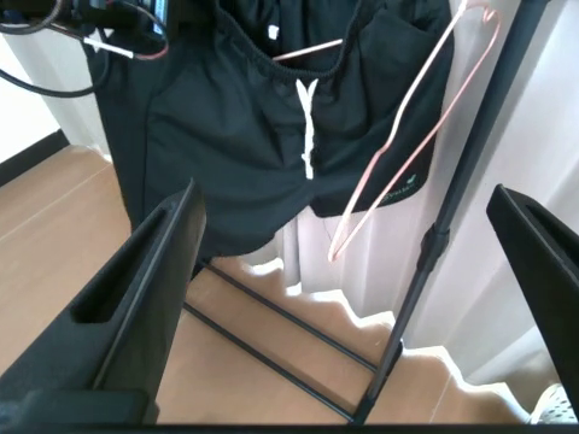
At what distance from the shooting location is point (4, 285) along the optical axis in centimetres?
147.9

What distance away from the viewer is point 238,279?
4.756ft

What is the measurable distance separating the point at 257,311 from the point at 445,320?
62.9cm

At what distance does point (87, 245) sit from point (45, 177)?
1.672 feet

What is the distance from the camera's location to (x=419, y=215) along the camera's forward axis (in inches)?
35.41

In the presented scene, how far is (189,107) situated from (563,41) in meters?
0.47

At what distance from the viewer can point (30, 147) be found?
1.87m

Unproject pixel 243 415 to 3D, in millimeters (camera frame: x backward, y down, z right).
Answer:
(-1158, 589, -135)

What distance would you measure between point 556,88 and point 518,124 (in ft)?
0.25

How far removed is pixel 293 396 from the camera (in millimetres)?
1181

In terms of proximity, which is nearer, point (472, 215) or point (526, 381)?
point (472, 215)

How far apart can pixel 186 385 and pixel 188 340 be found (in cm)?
14.4

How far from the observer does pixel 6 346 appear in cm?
131.7

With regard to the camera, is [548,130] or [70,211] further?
[70,211]

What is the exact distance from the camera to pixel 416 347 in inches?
48.03

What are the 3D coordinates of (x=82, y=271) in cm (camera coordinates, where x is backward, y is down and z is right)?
(-149.4, 20.4, -76.4)

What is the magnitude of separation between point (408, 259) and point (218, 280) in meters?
0.72

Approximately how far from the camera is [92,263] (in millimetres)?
1514

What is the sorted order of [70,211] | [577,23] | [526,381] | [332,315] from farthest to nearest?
[70,211] → [332,315] → [526,381] → [577,23]

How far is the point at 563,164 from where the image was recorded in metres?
0.56

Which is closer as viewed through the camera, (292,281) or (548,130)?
(548,130)

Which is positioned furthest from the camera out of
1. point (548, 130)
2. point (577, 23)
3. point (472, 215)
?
point (472, 215)

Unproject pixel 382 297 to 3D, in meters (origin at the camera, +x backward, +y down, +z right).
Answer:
(-1.207, 0.253, 0.298)
